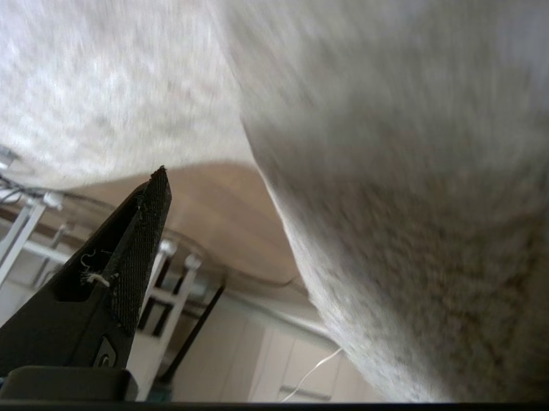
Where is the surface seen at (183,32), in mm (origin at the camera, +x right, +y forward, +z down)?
(-65, 267, -124)

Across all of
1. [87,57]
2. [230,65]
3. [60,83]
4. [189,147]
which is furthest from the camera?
[189,147]

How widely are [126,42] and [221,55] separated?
82 millimetres

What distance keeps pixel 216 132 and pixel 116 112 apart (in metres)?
0.123

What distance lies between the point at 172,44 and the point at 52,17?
0.339 feet

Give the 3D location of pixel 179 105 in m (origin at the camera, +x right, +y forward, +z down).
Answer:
(-0.093, 0.364, -0.097)

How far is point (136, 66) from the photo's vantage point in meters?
0.324

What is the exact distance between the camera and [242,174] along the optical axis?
1.638 ft

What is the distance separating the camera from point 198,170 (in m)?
0.524

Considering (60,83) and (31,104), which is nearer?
(60,83)

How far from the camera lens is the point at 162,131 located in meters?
0.433

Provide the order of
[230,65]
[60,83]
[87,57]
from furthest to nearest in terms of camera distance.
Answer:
[60,83] > [87,57] > [230,65]

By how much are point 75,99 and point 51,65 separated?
5.8 centimetres

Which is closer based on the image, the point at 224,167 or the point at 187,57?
the point at 187,57

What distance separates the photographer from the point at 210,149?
1.453 feet

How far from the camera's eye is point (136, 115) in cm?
41.4

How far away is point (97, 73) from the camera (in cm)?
35.3

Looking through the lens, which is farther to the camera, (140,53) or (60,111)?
(60,111)

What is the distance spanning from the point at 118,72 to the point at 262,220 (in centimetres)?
38.4

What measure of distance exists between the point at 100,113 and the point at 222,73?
215 mm

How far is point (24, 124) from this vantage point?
535 mm

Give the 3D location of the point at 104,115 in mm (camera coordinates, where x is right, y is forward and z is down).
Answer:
(-200, 436, -106)

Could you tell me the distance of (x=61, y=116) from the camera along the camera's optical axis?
475 mm
